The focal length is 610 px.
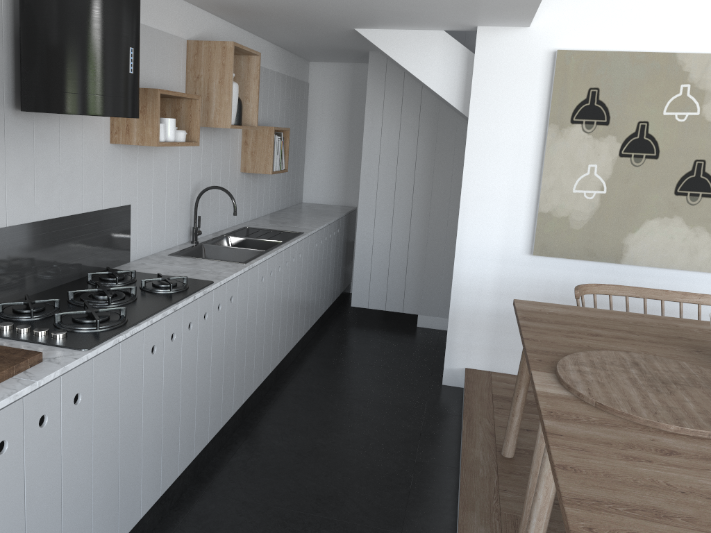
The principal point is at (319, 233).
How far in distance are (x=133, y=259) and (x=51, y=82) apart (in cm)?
127

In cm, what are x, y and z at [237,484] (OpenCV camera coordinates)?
(-37, 114, 279)

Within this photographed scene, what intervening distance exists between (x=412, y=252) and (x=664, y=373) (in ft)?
10.8

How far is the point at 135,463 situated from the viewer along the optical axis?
2.24 m

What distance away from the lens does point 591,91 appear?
11.7 ft

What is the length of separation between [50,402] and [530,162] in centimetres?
301

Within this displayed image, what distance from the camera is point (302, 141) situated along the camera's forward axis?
19.9 ft

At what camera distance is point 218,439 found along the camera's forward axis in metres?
3.05

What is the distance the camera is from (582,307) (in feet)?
9.10

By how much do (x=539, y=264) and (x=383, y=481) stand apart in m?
1.72

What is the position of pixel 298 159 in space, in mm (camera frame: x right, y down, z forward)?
(-216, -725, 5979)

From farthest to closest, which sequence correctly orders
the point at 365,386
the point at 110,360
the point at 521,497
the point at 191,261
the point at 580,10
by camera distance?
the point at 365,386, the point at 580,10, the point at 191,261, the point at 521,497, the point at 110,360

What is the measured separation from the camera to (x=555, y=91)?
360cm

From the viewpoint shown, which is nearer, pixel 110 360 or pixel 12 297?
pixel 110 360

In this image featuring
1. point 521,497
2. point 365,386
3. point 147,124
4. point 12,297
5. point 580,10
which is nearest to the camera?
point 12,297

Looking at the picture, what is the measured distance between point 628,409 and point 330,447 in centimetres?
181

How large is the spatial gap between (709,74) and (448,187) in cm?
206

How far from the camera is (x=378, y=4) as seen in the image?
10.7 feet

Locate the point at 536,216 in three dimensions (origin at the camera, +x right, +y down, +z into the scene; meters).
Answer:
(1.33, -0.11, 3.78)

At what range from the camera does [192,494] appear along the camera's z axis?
270cm

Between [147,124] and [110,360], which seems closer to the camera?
[110,360]

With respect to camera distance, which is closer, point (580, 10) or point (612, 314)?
point (612, 314)

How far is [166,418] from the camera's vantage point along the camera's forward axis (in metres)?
2.45
